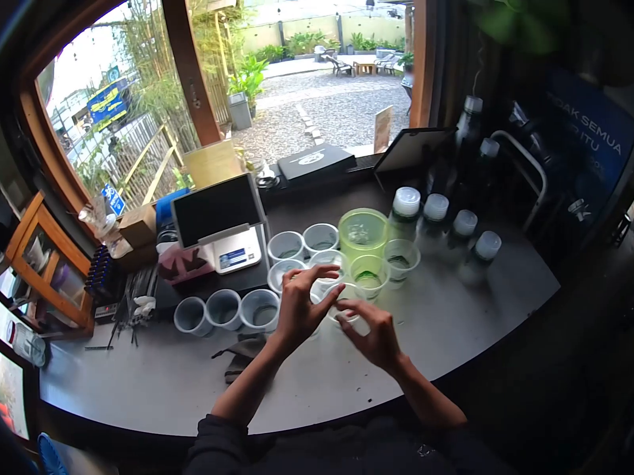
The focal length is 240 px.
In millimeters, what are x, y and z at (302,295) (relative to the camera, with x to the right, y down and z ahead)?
(-21, 84, 343)

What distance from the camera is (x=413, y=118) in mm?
792

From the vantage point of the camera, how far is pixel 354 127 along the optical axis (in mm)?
3516

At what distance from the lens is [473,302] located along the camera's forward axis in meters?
0.54

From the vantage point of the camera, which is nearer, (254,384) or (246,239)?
(254,384)

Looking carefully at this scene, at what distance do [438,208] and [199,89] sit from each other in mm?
758

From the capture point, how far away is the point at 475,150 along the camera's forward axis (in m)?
0.63

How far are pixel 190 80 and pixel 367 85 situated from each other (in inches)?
243.64

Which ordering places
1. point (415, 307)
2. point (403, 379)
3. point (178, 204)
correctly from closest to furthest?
point (403, 379) < point (415, 307) < point (178, 204)

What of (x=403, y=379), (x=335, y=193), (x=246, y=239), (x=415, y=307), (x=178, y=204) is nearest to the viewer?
(x=403, y=379)

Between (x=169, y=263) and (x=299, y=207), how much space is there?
17.59 inches

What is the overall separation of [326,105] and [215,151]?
4.32 m

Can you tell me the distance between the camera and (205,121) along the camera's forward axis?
0.65 metres

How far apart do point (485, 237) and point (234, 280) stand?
0.63 m

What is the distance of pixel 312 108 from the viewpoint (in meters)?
4.21

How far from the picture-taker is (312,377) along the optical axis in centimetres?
47.6

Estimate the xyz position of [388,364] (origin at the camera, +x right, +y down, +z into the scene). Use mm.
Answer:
(106, 193, 323)

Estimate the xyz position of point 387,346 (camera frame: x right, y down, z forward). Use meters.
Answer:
(0.102, 0.161, 0.321)

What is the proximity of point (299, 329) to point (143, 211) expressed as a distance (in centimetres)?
63.0

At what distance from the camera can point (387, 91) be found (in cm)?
464.0

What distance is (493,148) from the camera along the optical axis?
21.84 inches

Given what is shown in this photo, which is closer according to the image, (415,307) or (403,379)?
(403,379)
